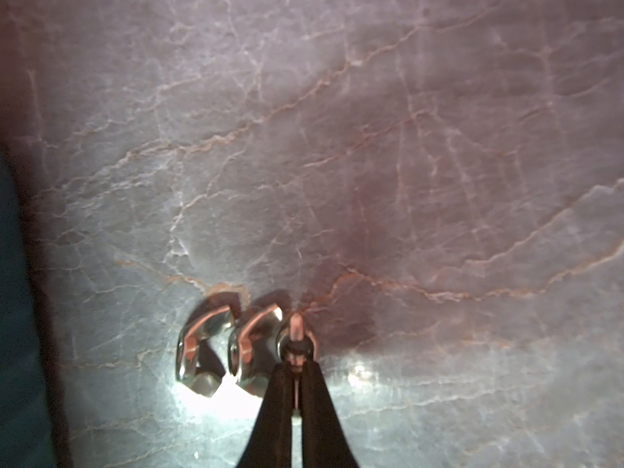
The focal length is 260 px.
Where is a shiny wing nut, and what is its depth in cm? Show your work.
Position in the image: (251, 376)
Edges: (242, 388), (259, 312)
Apparent span = √((259 − 242)² + (388 − 312)²) = 78 px
Actual span ≈ 2.7 cm
Depth = focal length × actual span / apparent span = 260 × 2.7 / 78 = 9.0 cm
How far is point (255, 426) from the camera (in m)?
0.067
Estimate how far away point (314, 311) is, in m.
0.097
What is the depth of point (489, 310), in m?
0.096
